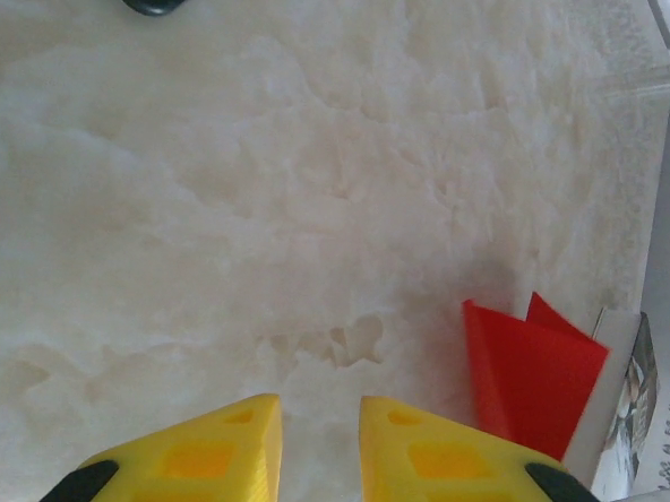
**Question:** The paper at 529,375 from the spot at pixel 182,409, distance? A rough figure will do.
**Answer:** 202 mm.

**Question:** The spot at pixel 229,354 from the spot at pixel 165,448, distance? A rough figure will do.
**Answer:** 114 mm.

**Question:** The spot at pixel 581,157 from the spot at pixel 321,451, distance? A rough figure will do.
**Answer:** 377 mm.

**Question:** The spot at pixel 369,275 from the spot at pixel 498,465, distance? A rough figure will do.
**Answer:** 172 mm.

**Question:** From the camera's point of view, how much farther is the paper at 529,375 than the spot at pixel 182,409? A rough figure will do.
**Answer:** 101 mm.

**Question:** what is distance of the spot at pixel 229,354 to the camera
A rough figure will do.
**Answer:** 180 mm.

